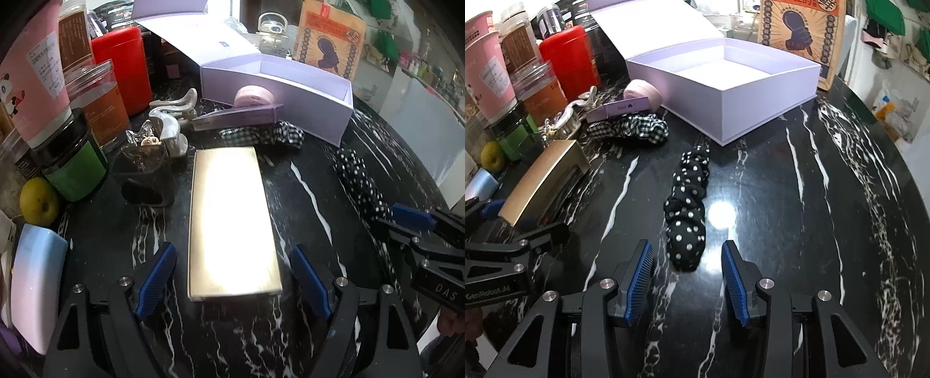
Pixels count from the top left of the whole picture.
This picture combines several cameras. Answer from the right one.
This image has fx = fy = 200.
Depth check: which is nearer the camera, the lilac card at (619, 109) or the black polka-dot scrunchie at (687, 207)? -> black polka-dot scrunchie
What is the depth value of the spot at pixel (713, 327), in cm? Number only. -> 9.8
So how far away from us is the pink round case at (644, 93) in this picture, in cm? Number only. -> 20.3
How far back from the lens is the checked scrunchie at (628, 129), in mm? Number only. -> 187
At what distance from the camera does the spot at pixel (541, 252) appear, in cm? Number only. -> 10.4
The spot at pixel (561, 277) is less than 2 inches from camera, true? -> No
